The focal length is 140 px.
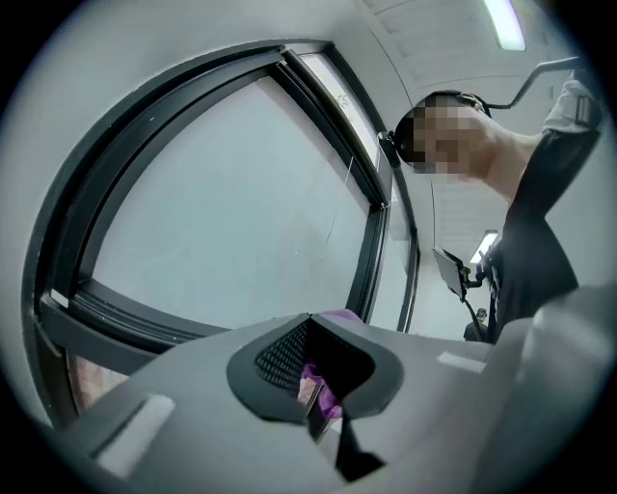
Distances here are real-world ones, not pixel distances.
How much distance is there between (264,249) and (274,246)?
0.03 m

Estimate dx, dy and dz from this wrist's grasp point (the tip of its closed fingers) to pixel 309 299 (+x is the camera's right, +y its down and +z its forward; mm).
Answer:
(-6, 136, 385)

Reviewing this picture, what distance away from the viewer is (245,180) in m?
0.32

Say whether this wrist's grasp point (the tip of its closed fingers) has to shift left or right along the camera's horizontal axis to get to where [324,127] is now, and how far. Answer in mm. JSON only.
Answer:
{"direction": "right", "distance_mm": 50}

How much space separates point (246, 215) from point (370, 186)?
629mm

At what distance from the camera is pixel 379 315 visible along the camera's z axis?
1204 millimetres

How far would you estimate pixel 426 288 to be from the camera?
2.84 m

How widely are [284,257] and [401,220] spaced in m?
2.47

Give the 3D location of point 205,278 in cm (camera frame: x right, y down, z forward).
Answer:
(-21.3, 6.7, 26.0)

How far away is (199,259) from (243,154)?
0.26 m

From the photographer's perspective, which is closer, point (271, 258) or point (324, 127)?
point (271, 258)

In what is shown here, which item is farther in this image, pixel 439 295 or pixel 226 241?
pixel 439 295

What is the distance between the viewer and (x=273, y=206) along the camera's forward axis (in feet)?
1.25

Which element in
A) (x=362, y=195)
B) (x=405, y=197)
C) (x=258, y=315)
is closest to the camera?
(x=258, y=315)

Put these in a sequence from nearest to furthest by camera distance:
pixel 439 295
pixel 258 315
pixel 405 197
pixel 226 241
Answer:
pixel 226 241 → pixel 258 315 → pixel 405 197 → pixel 439 295

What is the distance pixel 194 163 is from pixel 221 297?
0.29 metres

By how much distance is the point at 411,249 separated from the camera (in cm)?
274.1

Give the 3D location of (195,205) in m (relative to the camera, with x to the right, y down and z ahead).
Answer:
(-0.227, -0.080, 0.242)

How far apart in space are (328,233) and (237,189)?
1.173 feet

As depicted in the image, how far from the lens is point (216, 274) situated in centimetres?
27.7

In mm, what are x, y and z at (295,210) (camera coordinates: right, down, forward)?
(-42, -108, 439)

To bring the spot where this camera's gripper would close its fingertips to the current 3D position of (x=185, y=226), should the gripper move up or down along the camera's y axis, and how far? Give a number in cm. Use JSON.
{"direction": "up", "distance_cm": 9.1}

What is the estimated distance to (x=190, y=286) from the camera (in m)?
0.24

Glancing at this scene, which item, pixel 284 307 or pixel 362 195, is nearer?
pixel 284 307

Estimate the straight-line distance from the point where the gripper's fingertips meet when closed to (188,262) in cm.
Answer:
27.4

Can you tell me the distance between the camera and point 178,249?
0.22 metres

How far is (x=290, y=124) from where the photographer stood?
40.0 centimetres
